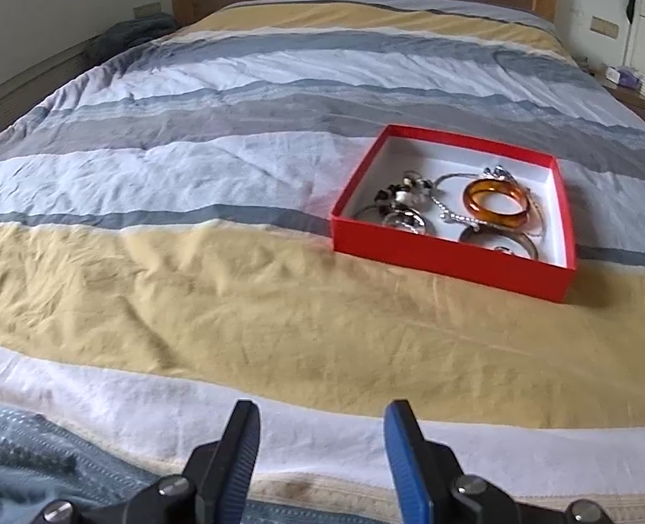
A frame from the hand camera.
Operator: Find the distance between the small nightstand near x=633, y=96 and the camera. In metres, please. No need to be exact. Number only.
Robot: 1.30
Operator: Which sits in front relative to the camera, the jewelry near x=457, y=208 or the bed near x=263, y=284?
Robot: bed
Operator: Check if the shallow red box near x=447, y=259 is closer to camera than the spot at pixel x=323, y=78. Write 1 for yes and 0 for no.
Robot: 1
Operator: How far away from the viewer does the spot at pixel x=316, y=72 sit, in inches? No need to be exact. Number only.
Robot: 30
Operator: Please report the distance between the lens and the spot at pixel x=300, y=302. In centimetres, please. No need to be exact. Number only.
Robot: 29
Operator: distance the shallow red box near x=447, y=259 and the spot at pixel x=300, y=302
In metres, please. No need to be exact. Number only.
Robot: 0.12
